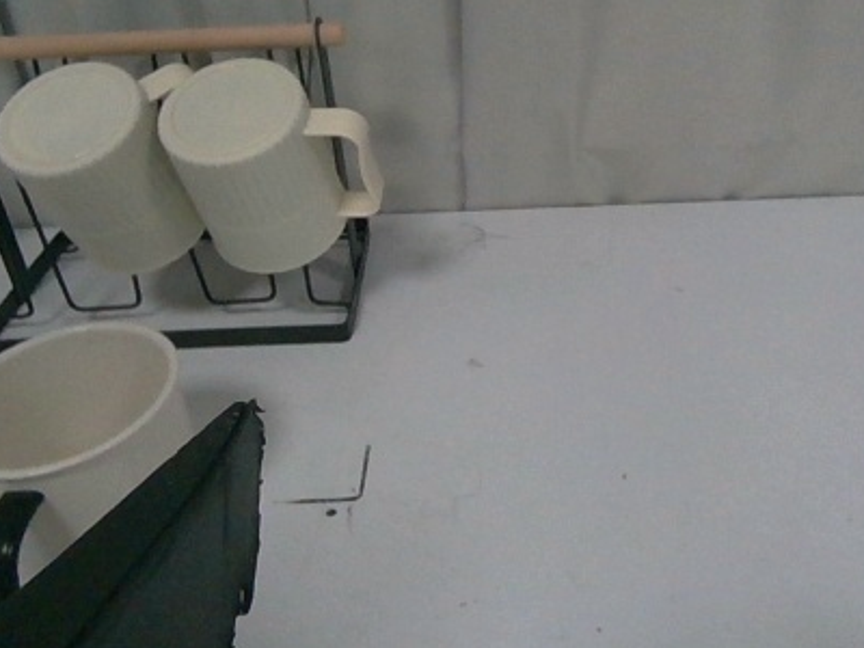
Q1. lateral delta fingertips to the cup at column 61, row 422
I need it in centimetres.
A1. 22.3 left

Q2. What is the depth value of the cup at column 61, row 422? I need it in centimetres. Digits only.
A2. 40.9

